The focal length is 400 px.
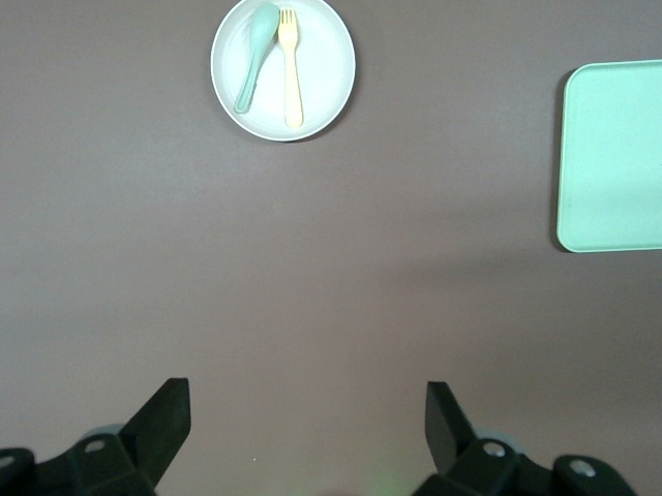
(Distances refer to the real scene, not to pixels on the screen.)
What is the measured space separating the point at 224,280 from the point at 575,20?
62.6cm

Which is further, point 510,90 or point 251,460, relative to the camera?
point 251,460

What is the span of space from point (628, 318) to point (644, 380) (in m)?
0.112

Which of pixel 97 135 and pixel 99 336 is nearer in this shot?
pixel 97 135

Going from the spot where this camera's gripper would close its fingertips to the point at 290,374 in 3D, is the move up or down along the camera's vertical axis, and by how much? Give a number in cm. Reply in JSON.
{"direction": "down", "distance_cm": 13.7}

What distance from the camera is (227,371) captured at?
2.147 ft

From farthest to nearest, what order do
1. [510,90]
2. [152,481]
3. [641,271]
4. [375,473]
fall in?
1. [375,473]
2. [641,271]
3. [510,90]
4. [152,481]

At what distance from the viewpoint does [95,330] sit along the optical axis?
2.122ft

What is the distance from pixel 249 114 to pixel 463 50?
0.316 m

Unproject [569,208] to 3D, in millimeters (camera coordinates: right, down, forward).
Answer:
(350, -66, 593)

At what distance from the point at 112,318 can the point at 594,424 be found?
808 millimetres

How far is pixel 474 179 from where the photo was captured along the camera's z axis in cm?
59.0

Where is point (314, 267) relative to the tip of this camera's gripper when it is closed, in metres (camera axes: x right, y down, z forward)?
(-0.019, -0.040, 0.455)

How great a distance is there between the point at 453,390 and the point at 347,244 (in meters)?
0.297

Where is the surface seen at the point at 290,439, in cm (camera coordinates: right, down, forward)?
(-7.4, 31.7, 67.4)

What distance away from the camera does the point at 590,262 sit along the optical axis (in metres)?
0.609

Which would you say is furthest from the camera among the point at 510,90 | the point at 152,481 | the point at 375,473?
the point at 375,473

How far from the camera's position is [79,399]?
67.0 centimetres

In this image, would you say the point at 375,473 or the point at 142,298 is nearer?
the point at 142,298

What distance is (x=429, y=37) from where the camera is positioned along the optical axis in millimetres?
557

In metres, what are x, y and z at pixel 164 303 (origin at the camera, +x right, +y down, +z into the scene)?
(-0.269, 0.081, 0.636)

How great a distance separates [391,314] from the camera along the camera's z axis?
0.630 meters

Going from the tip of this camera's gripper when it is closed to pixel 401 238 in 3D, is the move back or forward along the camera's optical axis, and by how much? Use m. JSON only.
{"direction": "forward", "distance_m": 0.444}

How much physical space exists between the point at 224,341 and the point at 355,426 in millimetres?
258

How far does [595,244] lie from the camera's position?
60.2cm

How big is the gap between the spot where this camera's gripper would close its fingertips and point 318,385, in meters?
0.515

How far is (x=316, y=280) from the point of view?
623 millimetres
